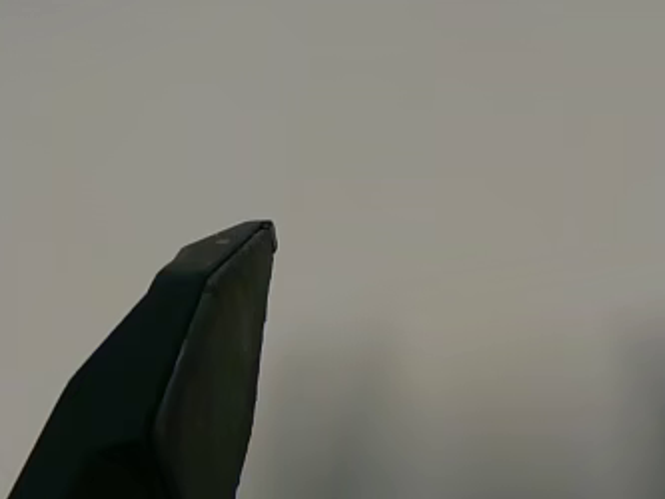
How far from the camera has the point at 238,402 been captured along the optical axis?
10.5cm

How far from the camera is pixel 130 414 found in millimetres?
78

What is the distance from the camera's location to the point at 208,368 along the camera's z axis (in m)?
0.094

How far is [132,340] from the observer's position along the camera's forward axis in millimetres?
89

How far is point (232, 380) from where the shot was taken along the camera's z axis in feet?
0.339
